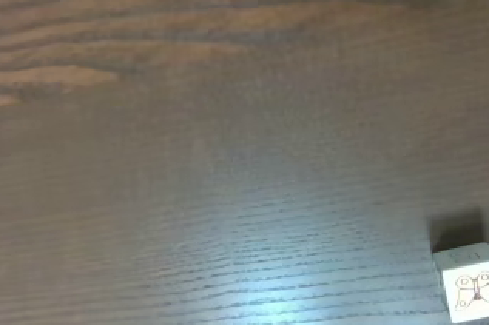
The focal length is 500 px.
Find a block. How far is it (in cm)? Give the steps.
Location: (469, 264)
Edges: (465, 247), (480, 318)
Span in pixels = √((480 − 465)² + (318 − 247)²) = 73 px
Physical span ≈ 3.7 cm
Distance from the camera = focal length × physical span / span in pixels = 500 × 3.7 / 73 = 25.3 cm
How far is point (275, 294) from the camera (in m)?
0.290
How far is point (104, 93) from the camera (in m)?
0.277
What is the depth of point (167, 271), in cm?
29.2
